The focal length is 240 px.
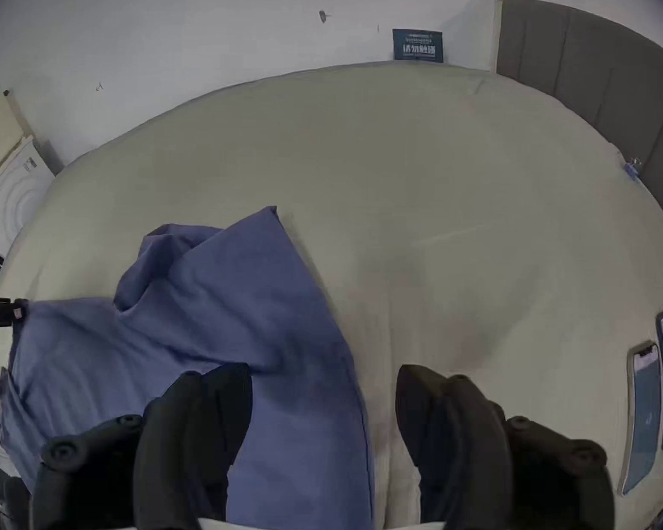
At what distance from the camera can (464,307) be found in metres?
0.150

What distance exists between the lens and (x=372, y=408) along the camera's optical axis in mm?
128

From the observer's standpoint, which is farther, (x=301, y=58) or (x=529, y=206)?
(x=301, y=58)

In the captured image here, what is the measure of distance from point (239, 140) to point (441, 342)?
38.7 centimetres

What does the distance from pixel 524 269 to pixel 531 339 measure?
57mm

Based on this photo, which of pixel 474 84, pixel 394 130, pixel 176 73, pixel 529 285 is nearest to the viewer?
pixel 529 285

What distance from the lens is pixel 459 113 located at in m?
0.304

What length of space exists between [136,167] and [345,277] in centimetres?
51.7

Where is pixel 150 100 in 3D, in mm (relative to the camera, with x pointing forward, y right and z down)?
(648, -724, -659)

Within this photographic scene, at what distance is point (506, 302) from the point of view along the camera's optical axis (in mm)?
145

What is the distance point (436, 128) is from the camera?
0.281 meters

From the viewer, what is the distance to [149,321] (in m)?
0.202

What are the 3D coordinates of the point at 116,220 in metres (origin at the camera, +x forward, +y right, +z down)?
(0.279, -0.335, -0.067)

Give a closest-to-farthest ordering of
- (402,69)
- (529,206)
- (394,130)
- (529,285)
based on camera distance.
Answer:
(529,285) < (529,206) < (394,130) < (402,69)

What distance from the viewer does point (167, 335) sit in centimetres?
19.9

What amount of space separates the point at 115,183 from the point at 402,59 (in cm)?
91.5

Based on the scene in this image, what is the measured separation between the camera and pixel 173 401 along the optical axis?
0.197 feet

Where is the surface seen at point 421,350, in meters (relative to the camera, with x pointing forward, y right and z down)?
(0.140, 0.056, 0.054)

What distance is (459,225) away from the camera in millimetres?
187

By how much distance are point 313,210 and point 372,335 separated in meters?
0.125

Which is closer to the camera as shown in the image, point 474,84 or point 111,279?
point 111,279

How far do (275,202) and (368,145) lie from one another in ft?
0.450

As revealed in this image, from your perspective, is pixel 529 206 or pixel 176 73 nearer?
pixel 529 206
